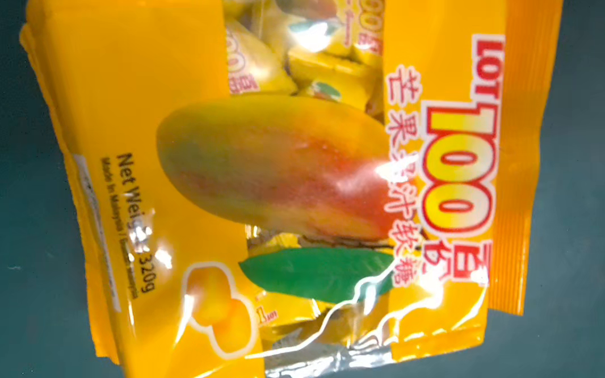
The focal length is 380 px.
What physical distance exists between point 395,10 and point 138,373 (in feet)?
0.454

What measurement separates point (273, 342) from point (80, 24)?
4.37 inches

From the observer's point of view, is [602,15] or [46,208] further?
[602,15]

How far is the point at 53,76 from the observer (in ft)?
0.318

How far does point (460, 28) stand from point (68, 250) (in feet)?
0.575

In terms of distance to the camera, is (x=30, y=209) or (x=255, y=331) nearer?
(x=255, y=331)

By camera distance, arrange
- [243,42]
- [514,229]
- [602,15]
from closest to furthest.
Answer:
1. [243,42]
2. [514,229]
3. [602,15]

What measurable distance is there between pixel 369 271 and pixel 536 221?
141 millimetres

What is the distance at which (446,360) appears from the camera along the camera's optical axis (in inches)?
9.54

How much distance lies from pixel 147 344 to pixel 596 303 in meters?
0.271

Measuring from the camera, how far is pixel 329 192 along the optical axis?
5.15 inches

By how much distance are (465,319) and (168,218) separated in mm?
119

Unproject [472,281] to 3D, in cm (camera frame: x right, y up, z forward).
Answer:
(6.2, -3.3, 15.7)

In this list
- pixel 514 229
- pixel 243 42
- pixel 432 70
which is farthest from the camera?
pixel 514 229

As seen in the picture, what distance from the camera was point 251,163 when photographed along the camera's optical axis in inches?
4.70

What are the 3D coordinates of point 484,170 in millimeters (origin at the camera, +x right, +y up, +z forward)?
(61, 5, 151)

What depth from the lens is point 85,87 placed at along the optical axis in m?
0.098

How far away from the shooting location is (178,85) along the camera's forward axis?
110mm

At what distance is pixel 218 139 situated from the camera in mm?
115

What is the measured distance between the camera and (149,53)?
10.6 centimetres

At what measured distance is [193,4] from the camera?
4.32 inches

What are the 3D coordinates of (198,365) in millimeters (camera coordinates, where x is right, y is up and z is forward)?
(-36, -58, 124)
